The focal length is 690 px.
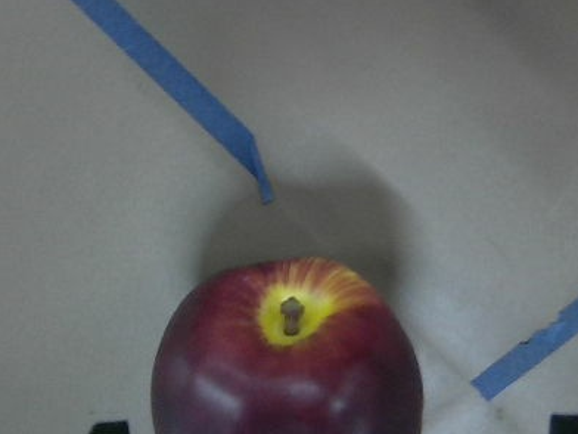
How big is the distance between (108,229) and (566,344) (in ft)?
0.52

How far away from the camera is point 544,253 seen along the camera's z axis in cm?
22.1

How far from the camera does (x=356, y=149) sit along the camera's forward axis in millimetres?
215

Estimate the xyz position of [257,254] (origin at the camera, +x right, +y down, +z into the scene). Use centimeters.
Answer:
(-1.1, 1.3, 23.0)

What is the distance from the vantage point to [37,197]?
23.0 cm

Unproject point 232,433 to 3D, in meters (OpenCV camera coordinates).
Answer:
(-0.014, 0.053, 0.172)

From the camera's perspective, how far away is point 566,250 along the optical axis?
22.0cm

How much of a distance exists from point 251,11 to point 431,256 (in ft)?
0.32

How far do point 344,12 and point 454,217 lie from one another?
7.3 centimetres

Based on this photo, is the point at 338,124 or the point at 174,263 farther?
the point at 174,263

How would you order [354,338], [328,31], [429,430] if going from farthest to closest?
[429,430] > [328,31] > [354,338]

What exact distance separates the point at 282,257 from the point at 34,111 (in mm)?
93

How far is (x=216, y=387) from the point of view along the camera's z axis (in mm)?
176

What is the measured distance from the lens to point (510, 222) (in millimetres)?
218

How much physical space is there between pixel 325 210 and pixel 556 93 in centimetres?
7.9

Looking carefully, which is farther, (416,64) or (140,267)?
(140,267)

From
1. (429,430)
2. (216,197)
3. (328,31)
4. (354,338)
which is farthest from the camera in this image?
(429,430)

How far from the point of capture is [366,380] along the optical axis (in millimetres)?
173

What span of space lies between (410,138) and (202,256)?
7.9cm

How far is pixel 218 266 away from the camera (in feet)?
0.76

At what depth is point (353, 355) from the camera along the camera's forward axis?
17.5 centimetres

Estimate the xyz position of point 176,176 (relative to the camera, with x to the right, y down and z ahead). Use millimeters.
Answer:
(-37, -13, 223)
